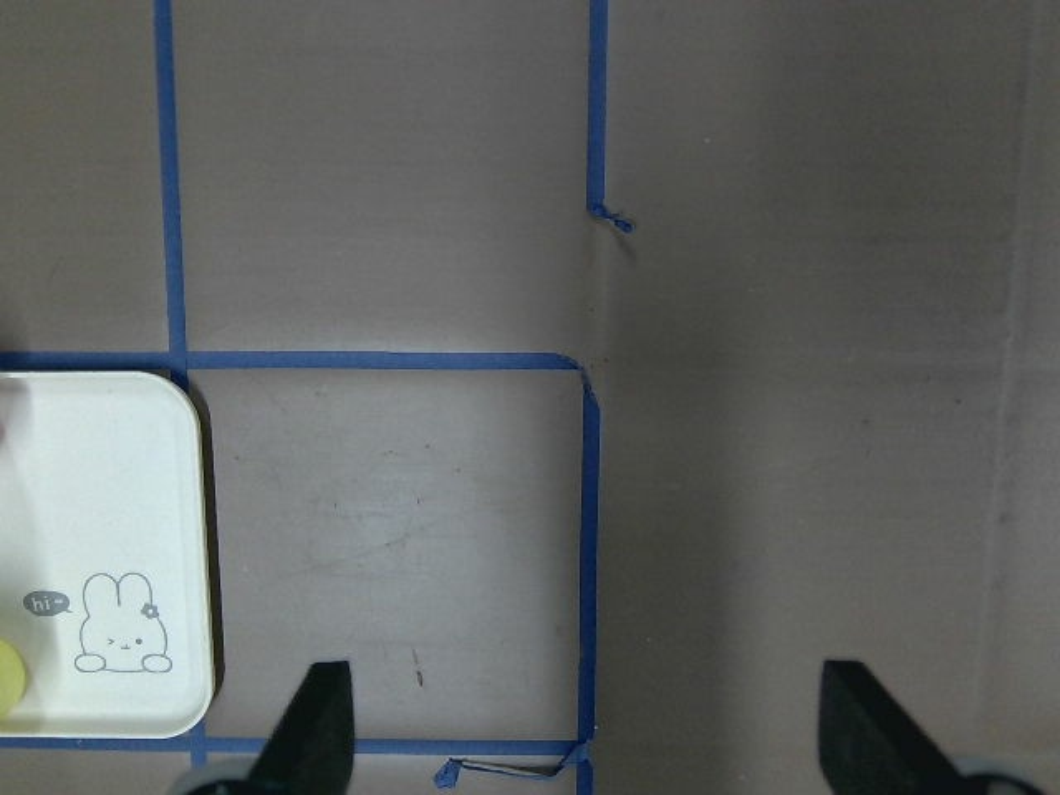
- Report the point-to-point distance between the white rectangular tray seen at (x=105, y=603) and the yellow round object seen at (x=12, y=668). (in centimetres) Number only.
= 6.4
